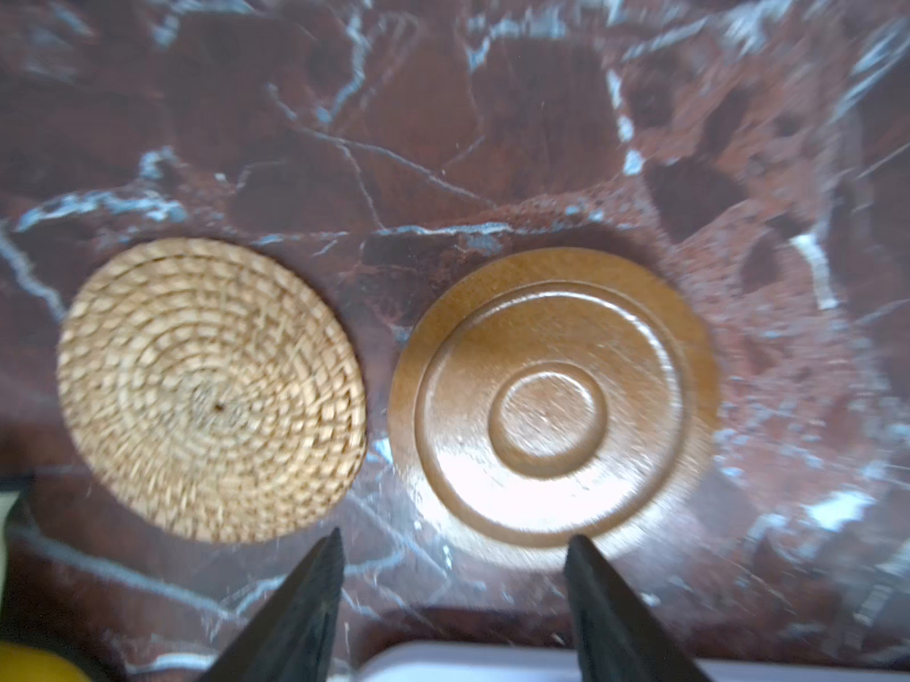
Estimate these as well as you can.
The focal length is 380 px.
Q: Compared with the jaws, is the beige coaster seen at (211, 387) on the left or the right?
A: left
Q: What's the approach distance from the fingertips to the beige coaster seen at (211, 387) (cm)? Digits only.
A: 5.1
